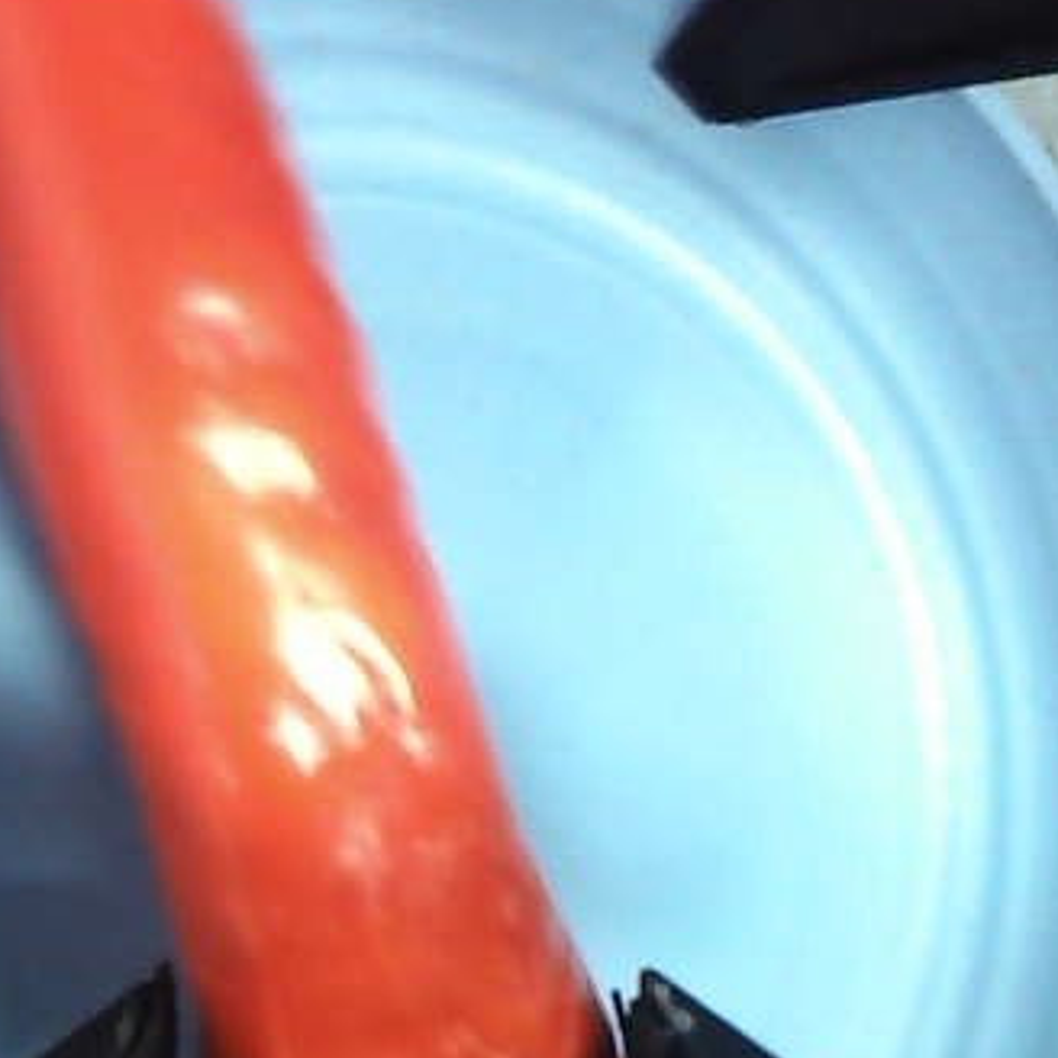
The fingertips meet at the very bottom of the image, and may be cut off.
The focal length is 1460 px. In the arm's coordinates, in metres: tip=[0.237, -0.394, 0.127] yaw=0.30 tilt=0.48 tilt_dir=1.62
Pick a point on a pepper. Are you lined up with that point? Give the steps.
Pepper: pixel (414, 1056)
Spot straight below the gripper: (404, 1024)
Error right in the image ≈ 0.000 m
Error up in the image ≈ -0.001 m
Image right, in the arm's axes = (cos(yaw), sin(yaw)) = (cos(0.30), sin(0.30)) = (0.955, 0.296)
Image up, in the arm's axes = (-sin(yaw), cos(yaw)) = (-0.296, 0.955)
Move = error right × image right + error up × image up = 0.000 × (0.955, 0.296) + (-0.001) × (-0.296, 0.955) = (0.000, -0.001) m
Target = tip + move = (0.237, -0.394) + (0.000, -0.001) = (0.237, -0.395) m
Length of the move = √(0.000² + (-0.001)²) = 0.001 m
Lined up (within 0.02 m)? 0.001 < 0.02, so yes
